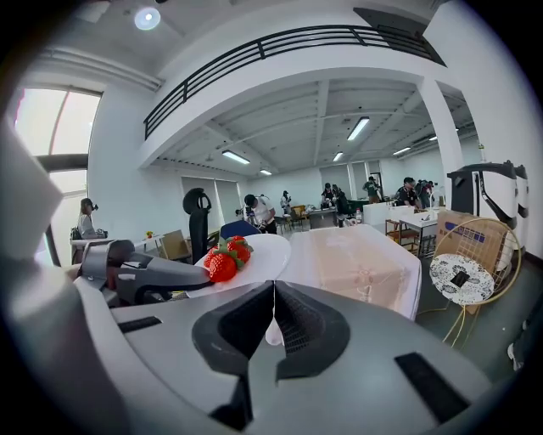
Input: For this image, determine the depth of pixel (374, 121). (Unit: m)
Output: 2.32 meters
Input: How far does pixel (167, 187) lie from the point of view of this shot? (Unit: m)
Output: 2.85 meters
Input: Which is closer to where the photo was taken from, the plate near (265, 252) or pixel (378, 198)?
Output: the plate near (265, 252)
Input: Where along the depth axis is pixel (357, 252), counting from the camera? (Unit: m)
Output: 0.55 meters
